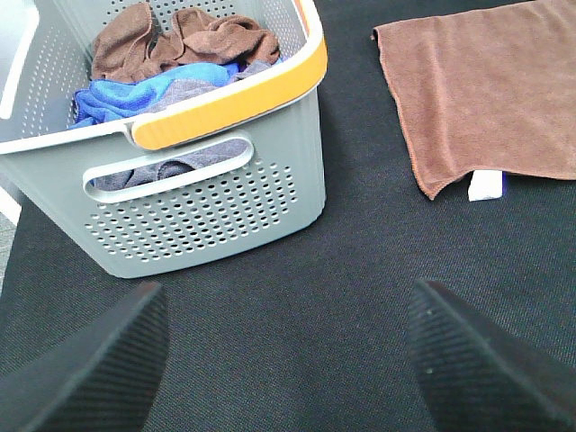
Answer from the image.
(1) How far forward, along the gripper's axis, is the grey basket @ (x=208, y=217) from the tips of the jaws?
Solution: About 24.1 centimetres.
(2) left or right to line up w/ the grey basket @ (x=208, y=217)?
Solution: Left.
